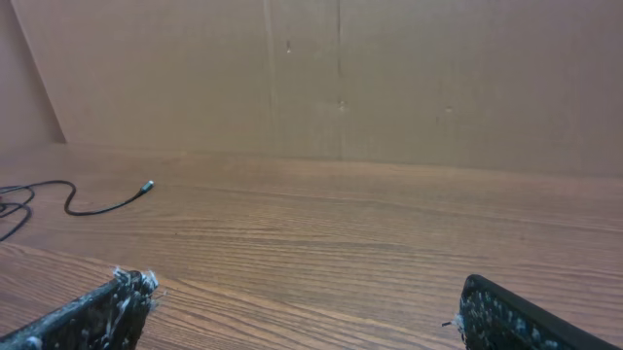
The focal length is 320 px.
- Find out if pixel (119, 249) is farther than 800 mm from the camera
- No.
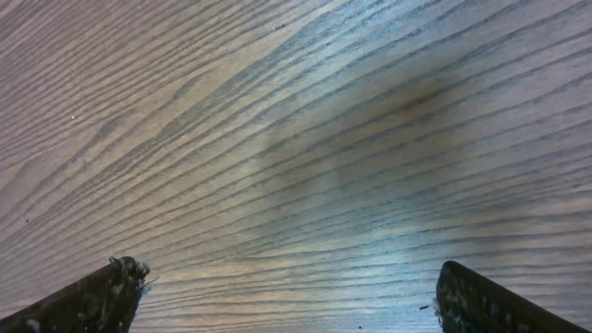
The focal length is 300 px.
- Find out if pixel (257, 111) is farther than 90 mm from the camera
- Yes.
